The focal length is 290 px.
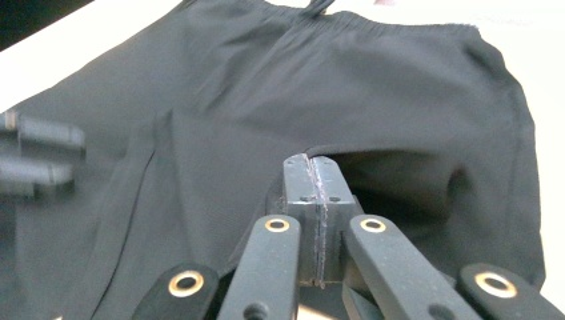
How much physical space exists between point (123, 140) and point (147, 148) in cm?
3.4

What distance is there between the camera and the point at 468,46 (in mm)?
251

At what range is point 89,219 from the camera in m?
0.232

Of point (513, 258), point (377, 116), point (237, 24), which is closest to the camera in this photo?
point (513, 258)

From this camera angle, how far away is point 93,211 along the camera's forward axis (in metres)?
0.235

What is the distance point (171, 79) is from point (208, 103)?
74 millimetres

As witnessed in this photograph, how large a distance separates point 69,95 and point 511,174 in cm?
44.1

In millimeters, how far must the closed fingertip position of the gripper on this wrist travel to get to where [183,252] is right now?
135

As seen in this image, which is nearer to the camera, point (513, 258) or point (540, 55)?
point (513, 258)

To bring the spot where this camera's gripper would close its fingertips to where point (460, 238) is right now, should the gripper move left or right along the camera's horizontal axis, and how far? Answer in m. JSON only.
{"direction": "right", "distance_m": 0.102}

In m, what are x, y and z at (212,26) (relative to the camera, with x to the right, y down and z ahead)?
(-0.085, -0.163, 0.352)

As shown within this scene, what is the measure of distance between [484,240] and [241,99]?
218 millimetres

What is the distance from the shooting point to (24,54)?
0.432 metres

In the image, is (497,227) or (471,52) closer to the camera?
(497,227)

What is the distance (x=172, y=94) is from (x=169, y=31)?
12.6 cm

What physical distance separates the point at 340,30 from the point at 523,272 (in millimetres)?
265

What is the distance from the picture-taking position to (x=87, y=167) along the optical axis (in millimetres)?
265

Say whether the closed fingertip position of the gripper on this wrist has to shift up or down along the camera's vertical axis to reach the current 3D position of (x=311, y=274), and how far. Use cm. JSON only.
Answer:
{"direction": "down", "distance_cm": 2.6}

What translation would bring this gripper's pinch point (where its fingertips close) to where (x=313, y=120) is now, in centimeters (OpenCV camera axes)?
(1.8, -4.0, 13.4)

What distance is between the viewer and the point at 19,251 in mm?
230

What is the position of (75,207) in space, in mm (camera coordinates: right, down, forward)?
(-174, 40, 241)

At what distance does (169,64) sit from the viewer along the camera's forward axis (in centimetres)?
33.8

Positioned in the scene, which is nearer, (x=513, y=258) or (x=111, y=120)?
(x=513, y=258)

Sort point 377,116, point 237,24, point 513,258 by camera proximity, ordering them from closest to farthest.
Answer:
point 513,258, point 377,116, point 237,24

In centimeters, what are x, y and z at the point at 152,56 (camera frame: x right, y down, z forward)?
(-16.0, -12.7, 35.6)

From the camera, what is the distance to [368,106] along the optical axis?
24.2 cm

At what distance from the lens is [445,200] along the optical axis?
0.609ft
